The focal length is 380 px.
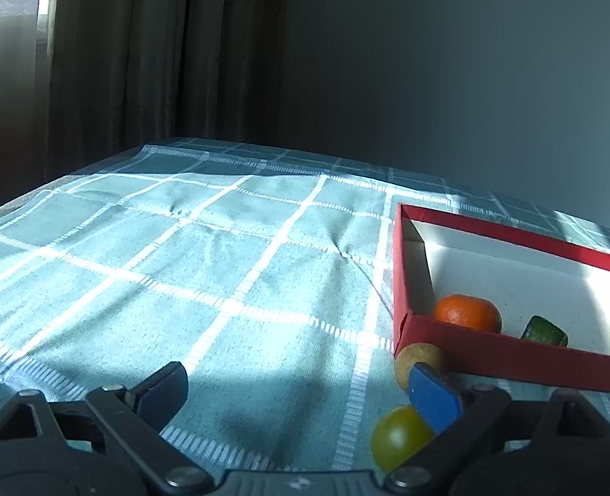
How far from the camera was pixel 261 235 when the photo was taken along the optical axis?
33.7cm

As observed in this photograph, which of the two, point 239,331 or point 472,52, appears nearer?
point 239,331

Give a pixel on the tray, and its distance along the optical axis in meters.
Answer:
(541, 359), 0.190 meters

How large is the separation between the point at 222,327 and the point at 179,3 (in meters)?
0.907

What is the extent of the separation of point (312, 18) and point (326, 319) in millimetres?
1235

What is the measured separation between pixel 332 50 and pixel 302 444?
126.3cm

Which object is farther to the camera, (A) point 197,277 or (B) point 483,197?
(B) point 483,197

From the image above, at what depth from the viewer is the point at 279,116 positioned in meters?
1.325

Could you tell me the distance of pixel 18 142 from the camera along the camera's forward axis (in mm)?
604

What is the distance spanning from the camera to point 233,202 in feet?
1.313

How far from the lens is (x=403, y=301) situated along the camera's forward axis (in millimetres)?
215

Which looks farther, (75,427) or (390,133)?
(390,133)

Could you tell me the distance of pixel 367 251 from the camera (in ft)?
1.095

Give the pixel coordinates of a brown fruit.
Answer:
(418, 359)

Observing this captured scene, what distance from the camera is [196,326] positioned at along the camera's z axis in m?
0.218

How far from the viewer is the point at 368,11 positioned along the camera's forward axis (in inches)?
42.09

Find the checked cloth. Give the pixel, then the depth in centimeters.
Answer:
[155, 282], 25.3 centimeters

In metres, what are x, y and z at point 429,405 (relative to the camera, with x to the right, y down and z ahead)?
(0.042, 0.052, 0.116)

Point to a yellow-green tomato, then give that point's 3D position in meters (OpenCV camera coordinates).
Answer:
(397, 437), at (0.037, 0.073, 0.134)

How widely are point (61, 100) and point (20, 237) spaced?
55.3cm

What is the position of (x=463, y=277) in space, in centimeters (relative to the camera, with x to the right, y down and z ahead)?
(13.6, 2.4, 31.1)
